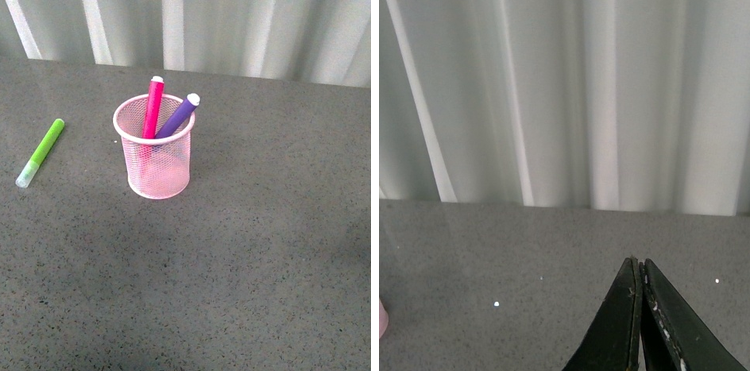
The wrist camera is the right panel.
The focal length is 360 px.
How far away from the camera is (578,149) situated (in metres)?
0.636

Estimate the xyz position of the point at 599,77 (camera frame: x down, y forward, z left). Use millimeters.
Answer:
(-160, 530, -53)

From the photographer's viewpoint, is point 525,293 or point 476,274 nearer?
point 525,293

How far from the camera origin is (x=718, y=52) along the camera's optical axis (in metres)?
0.480

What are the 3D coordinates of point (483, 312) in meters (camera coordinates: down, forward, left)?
(0.157, 0.449, 0.099)

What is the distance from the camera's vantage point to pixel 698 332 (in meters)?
0.067

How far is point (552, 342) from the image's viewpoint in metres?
0.397

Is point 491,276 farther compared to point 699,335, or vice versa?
point 491,276

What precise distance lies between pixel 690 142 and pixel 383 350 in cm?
50.3

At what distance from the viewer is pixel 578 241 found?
22.37 inches

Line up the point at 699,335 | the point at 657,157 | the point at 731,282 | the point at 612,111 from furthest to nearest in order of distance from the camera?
the point at 657,157, the point at 612,111, the point at 731,282, the point at 699,335

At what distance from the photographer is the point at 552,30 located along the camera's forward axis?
531mm

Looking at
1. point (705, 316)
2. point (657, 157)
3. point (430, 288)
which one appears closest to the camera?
point (705, 316)

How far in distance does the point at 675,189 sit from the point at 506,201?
33.4 cm

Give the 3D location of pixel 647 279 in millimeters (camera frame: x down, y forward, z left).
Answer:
(23, 84, -20)

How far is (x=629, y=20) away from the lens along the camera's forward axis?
1.572 feet

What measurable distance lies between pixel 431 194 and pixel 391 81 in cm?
22.5

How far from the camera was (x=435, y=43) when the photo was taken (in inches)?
22.18

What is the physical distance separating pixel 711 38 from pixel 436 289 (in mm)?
510

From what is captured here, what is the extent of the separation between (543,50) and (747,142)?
346 mm

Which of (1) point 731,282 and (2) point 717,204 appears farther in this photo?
(2) point 717,204

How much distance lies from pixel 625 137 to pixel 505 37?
228 mm

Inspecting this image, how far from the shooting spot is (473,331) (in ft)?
1.393
